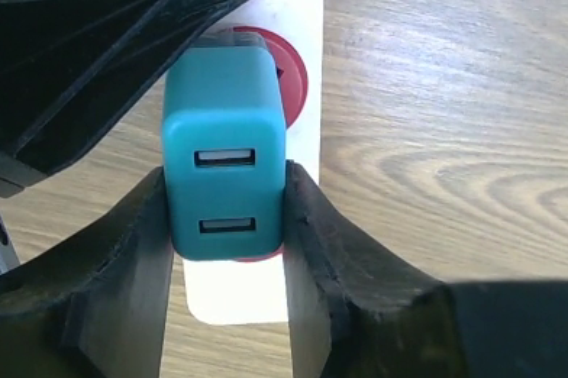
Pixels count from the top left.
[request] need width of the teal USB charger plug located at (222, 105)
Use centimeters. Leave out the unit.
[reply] 2.5
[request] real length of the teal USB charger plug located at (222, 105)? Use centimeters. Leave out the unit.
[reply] 5.6
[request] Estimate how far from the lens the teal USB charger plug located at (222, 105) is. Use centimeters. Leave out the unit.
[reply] 11.9
